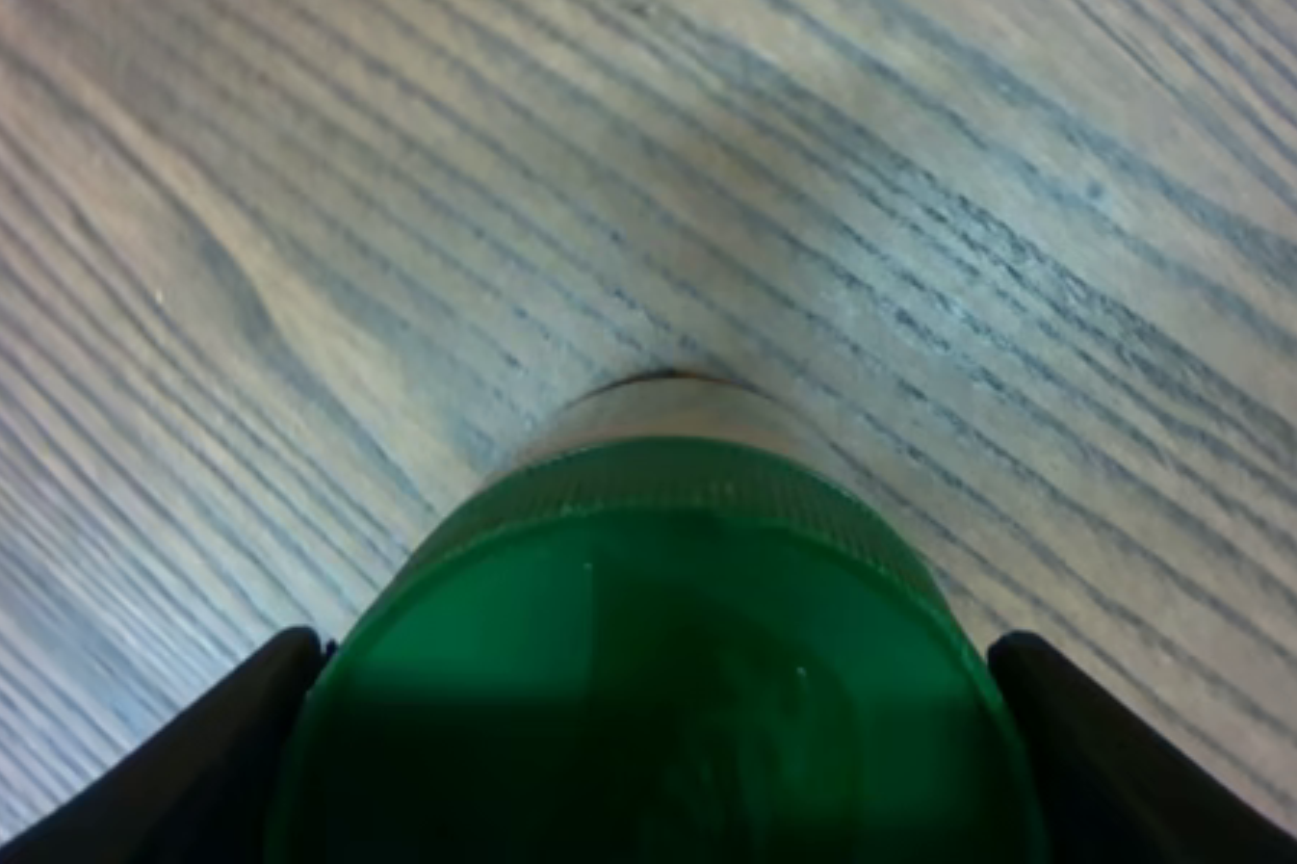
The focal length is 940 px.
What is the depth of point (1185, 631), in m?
0.160
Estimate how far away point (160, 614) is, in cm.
16.6
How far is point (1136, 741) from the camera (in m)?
0.070
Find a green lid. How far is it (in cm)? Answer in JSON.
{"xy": [654, 674], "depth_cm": 7.4}
